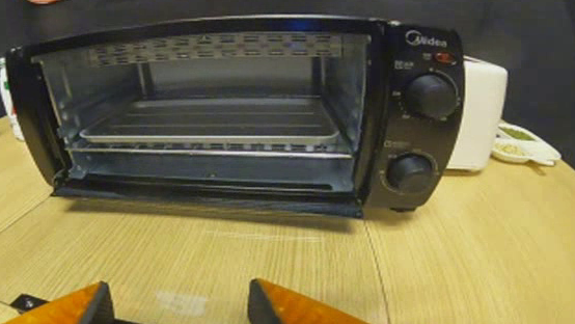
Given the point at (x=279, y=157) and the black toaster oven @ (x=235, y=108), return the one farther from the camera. black toaster oven @ (x=235, y=108)
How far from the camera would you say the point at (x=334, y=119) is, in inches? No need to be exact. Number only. 12
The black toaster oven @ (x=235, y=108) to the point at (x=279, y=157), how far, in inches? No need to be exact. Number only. 5
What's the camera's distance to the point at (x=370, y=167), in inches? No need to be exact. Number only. 10
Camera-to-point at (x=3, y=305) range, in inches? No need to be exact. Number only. 6
